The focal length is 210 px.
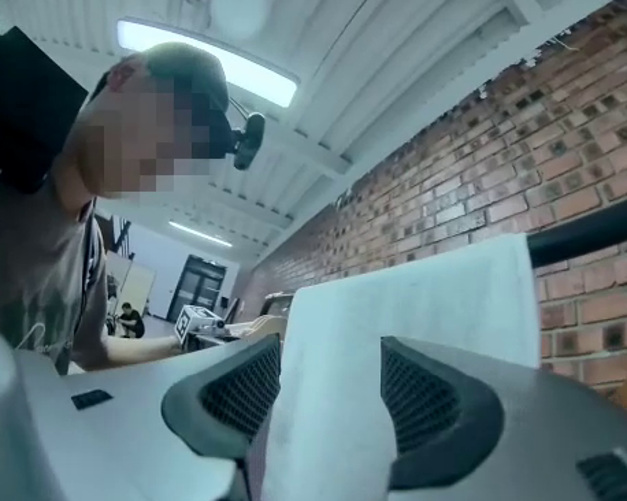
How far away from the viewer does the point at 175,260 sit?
5609mm

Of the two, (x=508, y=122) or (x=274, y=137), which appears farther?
(x=274, y=137)

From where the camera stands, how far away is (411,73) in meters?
0.94

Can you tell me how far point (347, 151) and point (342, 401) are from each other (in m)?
1.84

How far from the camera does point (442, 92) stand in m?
0.79

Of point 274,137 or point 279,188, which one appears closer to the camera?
point 274,137

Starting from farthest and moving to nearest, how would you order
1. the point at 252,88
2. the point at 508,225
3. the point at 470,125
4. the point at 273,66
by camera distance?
the point at 252,88, the point at 273,66, the point at 470,125, the point at 508,225

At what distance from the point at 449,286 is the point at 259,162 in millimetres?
2262

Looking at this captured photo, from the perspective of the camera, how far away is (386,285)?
0.733 feet

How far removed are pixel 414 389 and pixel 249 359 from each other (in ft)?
0.21

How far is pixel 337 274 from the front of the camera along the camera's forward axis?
3.908 ft

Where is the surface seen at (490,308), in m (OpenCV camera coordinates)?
(0.121, 0.042, 0.113)

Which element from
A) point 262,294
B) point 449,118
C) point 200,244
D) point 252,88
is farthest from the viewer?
point 200,244

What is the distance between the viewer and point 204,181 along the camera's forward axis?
8.648ft

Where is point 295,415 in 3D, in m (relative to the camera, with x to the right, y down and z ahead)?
(-0.034, 0.272, 0.295)

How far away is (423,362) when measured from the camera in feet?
0.21

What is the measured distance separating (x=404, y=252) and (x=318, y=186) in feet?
5.44

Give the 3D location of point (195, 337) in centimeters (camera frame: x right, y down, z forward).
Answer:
(-23.5, 17.3, 37.0)

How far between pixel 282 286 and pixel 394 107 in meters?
1.88

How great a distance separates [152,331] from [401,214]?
20.606 feet

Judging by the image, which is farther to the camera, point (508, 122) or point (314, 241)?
point (314, 241)

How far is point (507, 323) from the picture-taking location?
0.10 m

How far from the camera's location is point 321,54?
976mm
